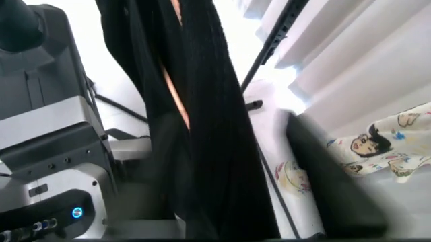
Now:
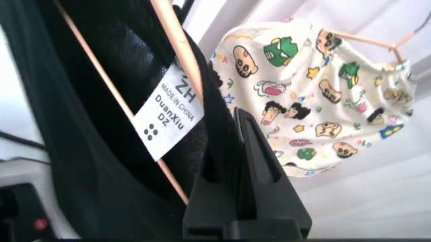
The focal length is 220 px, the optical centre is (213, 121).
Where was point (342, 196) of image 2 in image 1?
out of view
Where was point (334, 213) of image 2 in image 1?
out of view
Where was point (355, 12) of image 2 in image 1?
out of view
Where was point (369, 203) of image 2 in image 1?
out of view
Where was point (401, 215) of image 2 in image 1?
out of view
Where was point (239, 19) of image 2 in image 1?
out of view
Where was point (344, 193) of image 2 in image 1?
out of view
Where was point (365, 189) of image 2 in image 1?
out of view
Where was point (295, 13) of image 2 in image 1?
out of view
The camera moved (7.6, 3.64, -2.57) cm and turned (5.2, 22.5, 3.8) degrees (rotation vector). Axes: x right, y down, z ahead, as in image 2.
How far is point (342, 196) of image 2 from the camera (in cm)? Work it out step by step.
Match in image 1: out of view, so can't triangulate
Estimated depth ≈ 79.8 cm
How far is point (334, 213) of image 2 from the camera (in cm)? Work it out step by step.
Match in image 1: out of view, so can't triangulate
Estimated depth ≈ 83.6 cm
